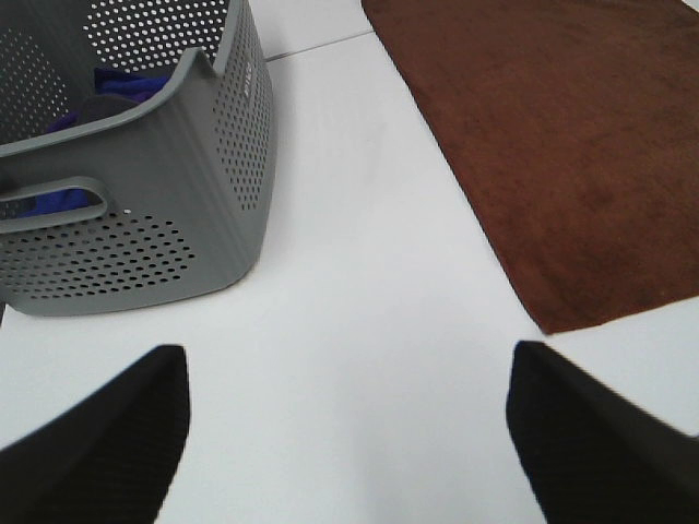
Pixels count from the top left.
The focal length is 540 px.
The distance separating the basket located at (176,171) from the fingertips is 0.277 meters.
